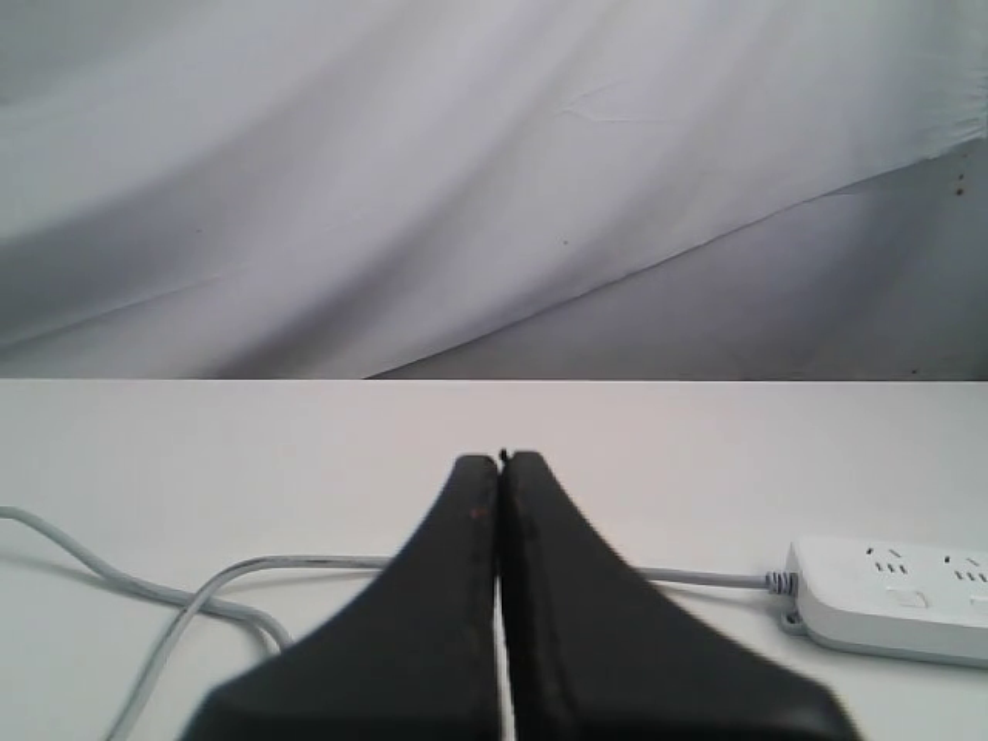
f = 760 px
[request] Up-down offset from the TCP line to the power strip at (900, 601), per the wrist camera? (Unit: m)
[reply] It's 0.196 m down.
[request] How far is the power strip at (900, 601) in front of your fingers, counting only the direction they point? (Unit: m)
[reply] 0.223 m ahead.
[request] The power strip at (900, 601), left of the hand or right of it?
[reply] Right, that's it.
